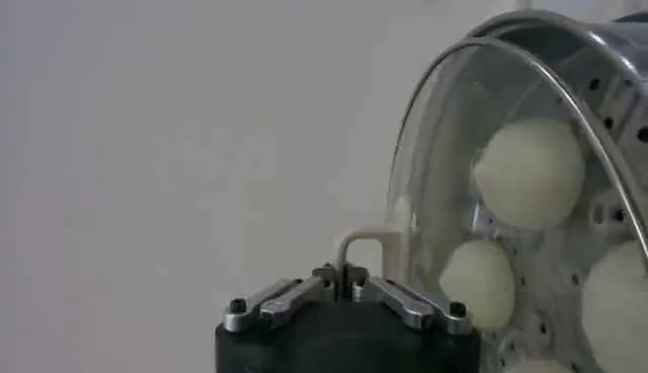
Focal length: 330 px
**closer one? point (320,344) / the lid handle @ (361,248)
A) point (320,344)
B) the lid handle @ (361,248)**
A) point (320,344)

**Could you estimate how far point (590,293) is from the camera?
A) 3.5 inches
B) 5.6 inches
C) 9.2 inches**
B) 5.6 inches

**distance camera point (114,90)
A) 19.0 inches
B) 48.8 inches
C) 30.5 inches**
A) 19.0 inches

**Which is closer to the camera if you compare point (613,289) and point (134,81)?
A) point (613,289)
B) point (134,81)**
A) point (613,289)

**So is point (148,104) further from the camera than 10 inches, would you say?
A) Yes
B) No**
A) Yes

